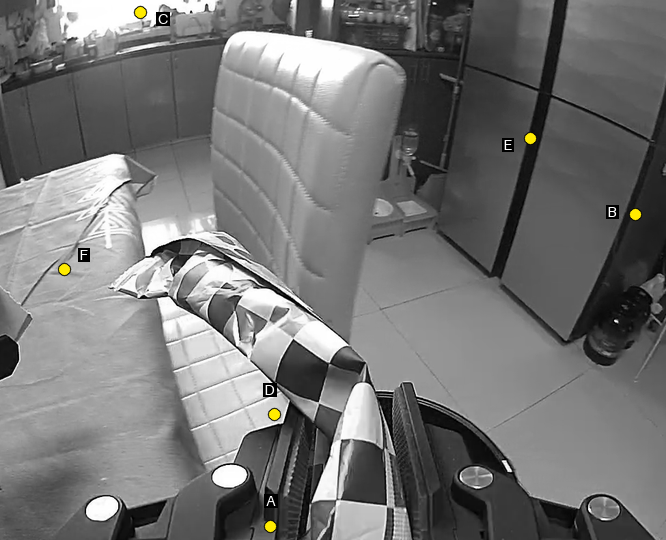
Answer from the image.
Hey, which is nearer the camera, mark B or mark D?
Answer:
mark D
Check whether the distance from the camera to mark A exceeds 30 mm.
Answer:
yes
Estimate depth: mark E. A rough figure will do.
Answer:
1282 mm
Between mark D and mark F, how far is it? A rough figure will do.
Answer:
375 mm
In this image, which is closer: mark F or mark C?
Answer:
mark F
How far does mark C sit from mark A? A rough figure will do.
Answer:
3647 mm
